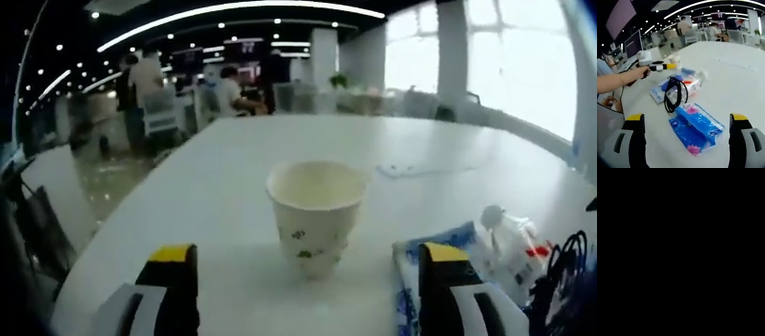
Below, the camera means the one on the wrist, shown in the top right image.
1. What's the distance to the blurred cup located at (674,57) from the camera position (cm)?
Approx. 39.7 centimeters.
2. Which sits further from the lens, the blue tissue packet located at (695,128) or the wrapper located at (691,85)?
The wrapper.
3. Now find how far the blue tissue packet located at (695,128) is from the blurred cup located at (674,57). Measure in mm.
Approx. 358 millimeters.
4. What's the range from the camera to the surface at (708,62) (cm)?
Approx. 40.1 centimeters.
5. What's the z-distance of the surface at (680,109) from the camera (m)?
Approx. 0.182 meters.
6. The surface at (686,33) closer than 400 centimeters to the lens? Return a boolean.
True
